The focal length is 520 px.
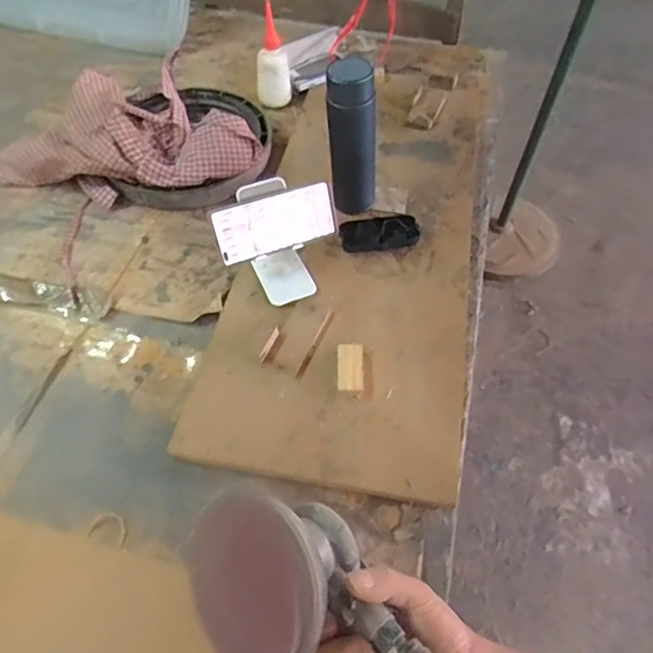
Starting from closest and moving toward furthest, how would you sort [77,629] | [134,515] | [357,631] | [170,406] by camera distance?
[357,631] → [77,629] → [134,515] → [170,406]

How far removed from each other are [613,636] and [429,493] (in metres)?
1.07

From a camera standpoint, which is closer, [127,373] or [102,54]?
[127,373]

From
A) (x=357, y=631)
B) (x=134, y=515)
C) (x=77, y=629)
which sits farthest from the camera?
(x=134, y=515)

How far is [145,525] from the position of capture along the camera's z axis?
53.7 cm

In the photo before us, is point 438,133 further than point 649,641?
No

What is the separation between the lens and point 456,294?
0.73 m

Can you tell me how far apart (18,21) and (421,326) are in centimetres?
116.4

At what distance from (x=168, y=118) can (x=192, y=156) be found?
11.6cm

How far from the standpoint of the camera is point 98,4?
1113mm

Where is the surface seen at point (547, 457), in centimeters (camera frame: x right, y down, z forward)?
(64.6, 38.4, 151.7)

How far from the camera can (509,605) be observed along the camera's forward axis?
4.340 ft

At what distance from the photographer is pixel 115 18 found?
3.629ft

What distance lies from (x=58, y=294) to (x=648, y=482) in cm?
148.4

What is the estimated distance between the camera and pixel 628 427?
4.845 ft

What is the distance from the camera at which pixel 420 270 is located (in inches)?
28.69

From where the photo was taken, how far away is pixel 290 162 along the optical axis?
36.32 inches

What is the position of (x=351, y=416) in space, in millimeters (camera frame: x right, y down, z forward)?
(29, 103, 593)

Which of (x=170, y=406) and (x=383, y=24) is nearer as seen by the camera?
(x=170, y=406)

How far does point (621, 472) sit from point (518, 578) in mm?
399

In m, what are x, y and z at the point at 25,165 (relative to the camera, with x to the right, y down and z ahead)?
(-0.480, -0.257, 0.825)

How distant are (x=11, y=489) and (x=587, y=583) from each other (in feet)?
4.29

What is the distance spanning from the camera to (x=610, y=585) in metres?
1.25
